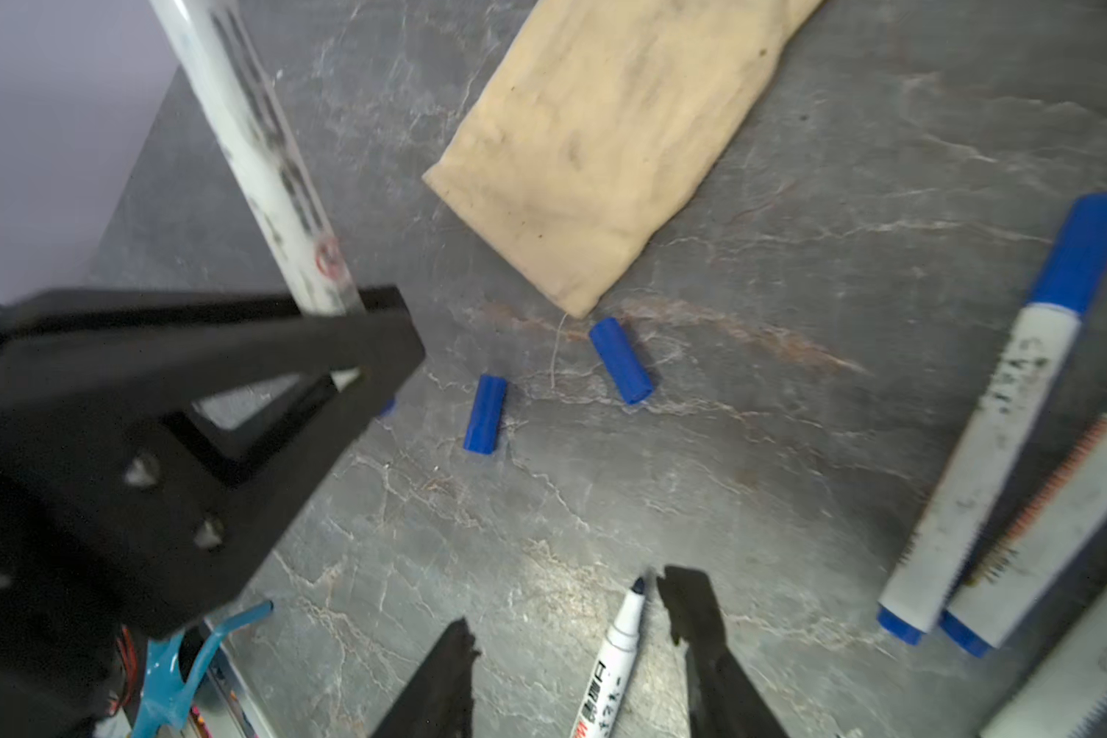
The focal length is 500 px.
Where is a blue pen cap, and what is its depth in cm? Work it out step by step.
Location: (610, 343)
Endpoints: (600, 322), (642, 400)
Size in the image = √((642 − 600)² + (400 − 322)²) = 89 px
Physical size ≈ 3.5 cm
Depth = focal length × physical size ÷ size in the image = 500 × 3.5 ÷ 89 = 19.7 cm
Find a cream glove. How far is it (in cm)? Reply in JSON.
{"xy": [625, 85], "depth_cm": 22.6}
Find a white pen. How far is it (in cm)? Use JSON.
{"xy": [616, 659], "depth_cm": 18.4}
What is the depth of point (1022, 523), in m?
0.144
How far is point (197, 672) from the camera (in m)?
0.267
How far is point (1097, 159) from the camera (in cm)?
15.6
